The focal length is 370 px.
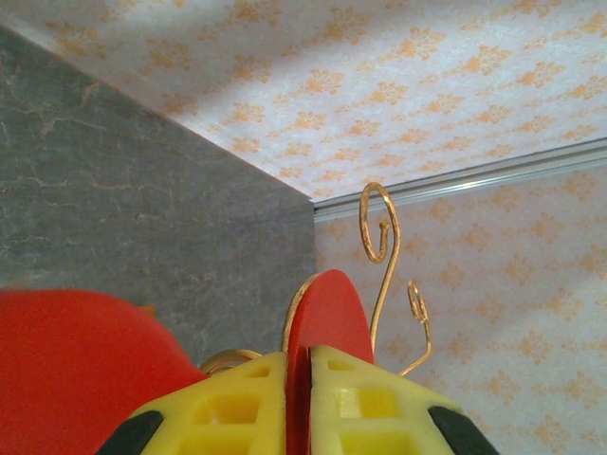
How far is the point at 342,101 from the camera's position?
531mm

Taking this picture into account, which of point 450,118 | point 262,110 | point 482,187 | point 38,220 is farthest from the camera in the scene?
point 482,187

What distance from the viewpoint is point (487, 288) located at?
734 millimetres

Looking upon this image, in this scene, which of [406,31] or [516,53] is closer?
[406,31]

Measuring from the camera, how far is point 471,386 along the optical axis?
2.332 ft

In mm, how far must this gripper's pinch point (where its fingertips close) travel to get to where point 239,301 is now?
532

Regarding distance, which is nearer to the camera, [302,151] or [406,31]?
[406,31]

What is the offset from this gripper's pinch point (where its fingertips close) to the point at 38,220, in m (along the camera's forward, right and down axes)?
(0.272, -0.259, -0.043)

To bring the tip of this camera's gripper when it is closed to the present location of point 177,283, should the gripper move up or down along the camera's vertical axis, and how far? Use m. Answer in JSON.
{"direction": "down", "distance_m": 0.041}

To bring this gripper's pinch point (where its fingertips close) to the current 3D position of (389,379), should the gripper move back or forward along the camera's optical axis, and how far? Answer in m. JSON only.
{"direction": "back", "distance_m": 0.021}

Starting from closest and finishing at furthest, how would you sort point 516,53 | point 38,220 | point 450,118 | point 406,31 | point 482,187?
point 38,220
point 406,31
point 516,53
point 450,118
point 482,187

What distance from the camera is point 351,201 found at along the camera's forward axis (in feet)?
2.937

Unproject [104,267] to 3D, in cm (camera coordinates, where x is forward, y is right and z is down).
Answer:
(41.8, -21.9, 4.4)

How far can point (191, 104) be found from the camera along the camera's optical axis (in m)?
0.519

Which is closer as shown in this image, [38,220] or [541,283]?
[38,220]

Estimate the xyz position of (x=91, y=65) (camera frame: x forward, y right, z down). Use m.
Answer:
(0.431, -0.242, -0.190)

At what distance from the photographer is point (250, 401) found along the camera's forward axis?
71 millimetres

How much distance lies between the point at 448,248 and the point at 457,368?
23.9 centimetres

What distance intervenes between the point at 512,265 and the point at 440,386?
10.88 inches

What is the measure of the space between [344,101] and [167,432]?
0.526 meters

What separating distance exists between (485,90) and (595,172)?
0.342 metres

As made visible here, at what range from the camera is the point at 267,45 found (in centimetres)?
41.7

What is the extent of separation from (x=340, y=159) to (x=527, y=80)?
0.324 meters

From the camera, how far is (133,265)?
1.477ft

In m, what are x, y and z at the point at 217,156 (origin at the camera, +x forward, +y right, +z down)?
(0.621, -0.135, -0.119)

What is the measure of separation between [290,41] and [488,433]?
2.427 ft

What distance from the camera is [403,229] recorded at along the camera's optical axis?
0.842m
